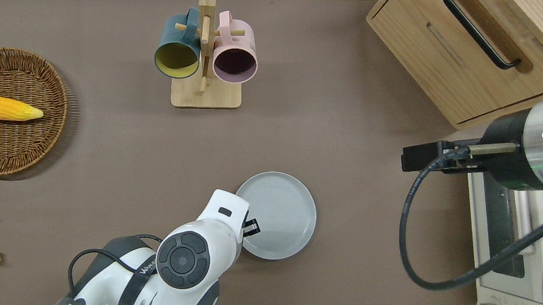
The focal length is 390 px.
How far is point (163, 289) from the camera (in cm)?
49.5
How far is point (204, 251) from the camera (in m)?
0.491
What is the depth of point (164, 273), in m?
0.488
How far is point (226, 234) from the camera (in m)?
0.590
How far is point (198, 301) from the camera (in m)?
0.519
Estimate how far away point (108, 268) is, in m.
0.540
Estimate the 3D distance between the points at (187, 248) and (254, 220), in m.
0.270
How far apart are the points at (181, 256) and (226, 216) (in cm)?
15.2
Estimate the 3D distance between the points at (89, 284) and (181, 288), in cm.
13.0
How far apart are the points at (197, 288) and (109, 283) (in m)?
0.132
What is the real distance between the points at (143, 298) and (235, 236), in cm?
16.5
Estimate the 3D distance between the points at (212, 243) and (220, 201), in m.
0.137
